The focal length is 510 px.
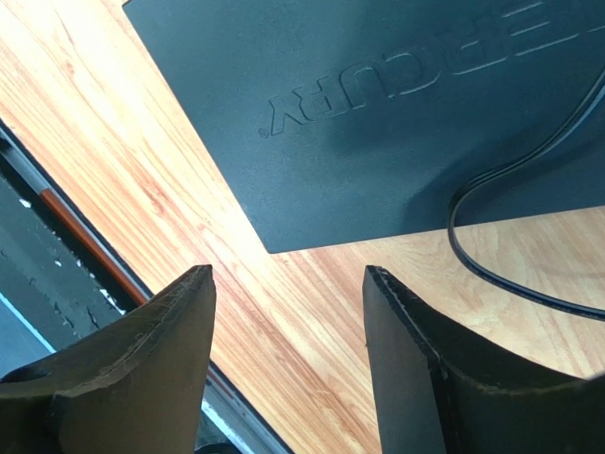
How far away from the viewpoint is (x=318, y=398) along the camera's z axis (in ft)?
0.92

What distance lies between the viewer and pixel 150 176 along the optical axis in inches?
9.50

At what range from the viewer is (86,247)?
0.32 m

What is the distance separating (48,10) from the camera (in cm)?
21.2

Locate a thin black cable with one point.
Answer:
[514, 166]

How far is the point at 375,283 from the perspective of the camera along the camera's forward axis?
0.415ft

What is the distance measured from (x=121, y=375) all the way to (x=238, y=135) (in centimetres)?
10.9

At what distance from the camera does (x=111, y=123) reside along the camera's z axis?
234 millimetres

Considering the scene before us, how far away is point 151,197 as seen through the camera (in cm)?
24.9

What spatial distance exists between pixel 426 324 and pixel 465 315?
0.373 ft

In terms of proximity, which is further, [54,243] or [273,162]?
[54,243]

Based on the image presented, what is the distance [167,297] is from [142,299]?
20.8 cm

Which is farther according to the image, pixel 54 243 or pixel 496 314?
pixel 54 243

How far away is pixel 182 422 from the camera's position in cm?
10.8

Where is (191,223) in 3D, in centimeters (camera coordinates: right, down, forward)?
(-5.4, -0.2, 24.7)

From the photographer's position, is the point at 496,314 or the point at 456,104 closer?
the point at 456,104

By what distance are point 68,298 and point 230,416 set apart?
0.443 feet

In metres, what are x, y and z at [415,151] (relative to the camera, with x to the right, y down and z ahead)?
(0.031, -0.021, 0.143)
